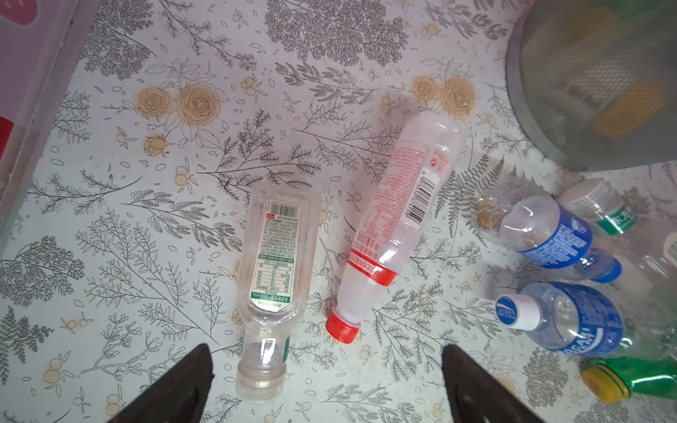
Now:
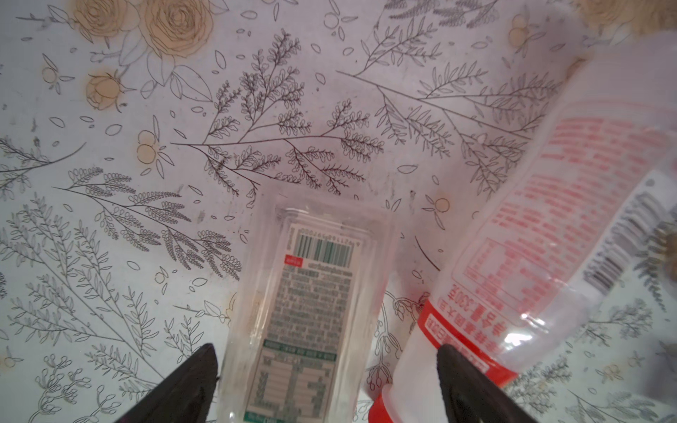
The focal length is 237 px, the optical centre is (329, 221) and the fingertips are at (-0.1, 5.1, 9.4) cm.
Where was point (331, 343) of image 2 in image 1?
[291, 253]
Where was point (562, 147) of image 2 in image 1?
[395, 160]
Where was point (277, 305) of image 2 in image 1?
[264, 237]
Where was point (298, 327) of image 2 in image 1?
[274, 247]
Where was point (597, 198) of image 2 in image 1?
[407, 181]
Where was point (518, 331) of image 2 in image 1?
[386, 246]
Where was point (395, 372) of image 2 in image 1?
[337, 293]
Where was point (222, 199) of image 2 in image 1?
[228, 203]
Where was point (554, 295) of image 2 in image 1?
[395, 225]
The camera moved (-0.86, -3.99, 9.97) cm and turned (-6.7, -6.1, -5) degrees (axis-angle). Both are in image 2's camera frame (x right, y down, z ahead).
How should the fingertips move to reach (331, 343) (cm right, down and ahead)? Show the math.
In image 1: (291, 253)
Lens distortion: small
Without the rotation = (291, 253) rotated by (6.7, 6.1, 5) degrees = (315, 223)
Shift in y = 223 - 343 = -120 px
Pixels from centre = 223 - 221 = 2 px
Depth = (focal length · move down - pixels from centre · move ahead) / shift = (237 · (-3.99) - 2 · 9.97) / (-120) = (-945.63 - 19.94) / (-120) = -965.57 / (-120) = 8.0 cm
Right of the camera ≈ 0.1 cm
Down from the camera ≈ 3.8 cm
From the fingertips = (right, down, depth) - fingertips = (0.1, 3.8, 8.0) - (-0.1, 5.1, 9.4) = (0.2, -1.3, -1.4) cm
Would the fingertips close on that exact spot? maybe
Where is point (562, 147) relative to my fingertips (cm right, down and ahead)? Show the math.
In image 1: (395, 160)
Lens distortion: small
Without the rotation = (395, 160) rotated by (6.7, 6.1, 5) degrees = (433, 134)
Shift in x = 433 - 562 = -129 px
Pixels from centre = 433 - 329 = 104 px
Depth = (focal length · move right - pixels from centre · move ahead) / shift = (237 · (-0.86) - 104 · 9.97) / (-129) = (-203.82 - 1036.88) / (-129) = -1240.7 / (-129) = 9.6 cm
Right of the camera = (x - centre x) · depth / focal length = (562 - 329) · 9.6 / 237 = 9.4 cm
Down from the camera = (y - centre y) · depth / focal length = (147 - 221) · 9.6 / 237 = -3.0 cm
From the fingertips = (right, down, depth) - fingertips = (9.4, -3.0, 9.6) - (-0.1, 5.1, 9.4) = (9.5, -8.1, 0.2) cm
Would the fingertips close on that exact spot? no
